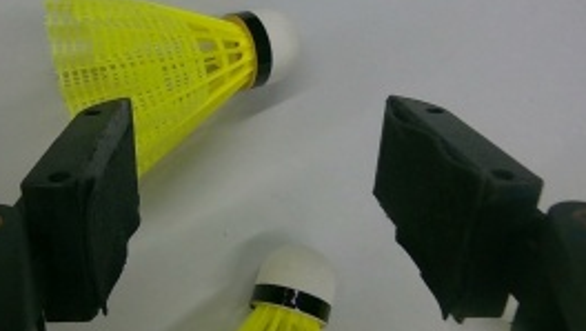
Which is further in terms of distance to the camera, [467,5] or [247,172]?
[467,5]

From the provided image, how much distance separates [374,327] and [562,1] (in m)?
0.160

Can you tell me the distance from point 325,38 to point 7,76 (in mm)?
119

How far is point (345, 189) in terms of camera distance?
0.188 metres

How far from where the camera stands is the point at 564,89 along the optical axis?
0.715 feet

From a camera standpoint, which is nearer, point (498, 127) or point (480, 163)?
point (480, 163)

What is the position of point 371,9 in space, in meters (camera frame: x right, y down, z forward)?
(0.031, -0.062, 0.197)

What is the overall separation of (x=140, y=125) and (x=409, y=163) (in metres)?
0.078

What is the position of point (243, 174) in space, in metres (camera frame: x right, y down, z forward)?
(-0.019, 0.003, 0.178)

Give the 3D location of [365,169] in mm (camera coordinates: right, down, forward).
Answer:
(27, 2, 191)

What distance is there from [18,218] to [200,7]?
0.129 meters

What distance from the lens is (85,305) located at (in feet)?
0.248

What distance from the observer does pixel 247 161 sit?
0.587ft

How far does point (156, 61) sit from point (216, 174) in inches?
2.05

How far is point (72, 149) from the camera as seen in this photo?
8.1cm

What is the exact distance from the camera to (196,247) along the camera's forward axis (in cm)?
17.1

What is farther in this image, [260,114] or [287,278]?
[260,114]

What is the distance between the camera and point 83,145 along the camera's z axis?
0.269ft

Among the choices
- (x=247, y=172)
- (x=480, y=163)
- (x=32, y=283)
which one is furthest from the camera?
(x=247, y=172)

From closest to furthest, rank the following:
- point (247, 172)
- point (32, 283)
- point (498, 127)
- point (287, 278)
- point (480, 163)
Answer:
1. point (32, 283)
2. point (480, 163)
3. point (287, 278)
4. point (247, 172)
5. point (498, 127)

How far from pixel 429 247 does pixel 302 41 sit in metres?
0.114

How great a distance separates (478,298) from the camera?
89 mm

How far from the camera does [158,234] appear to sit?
168 millimetres
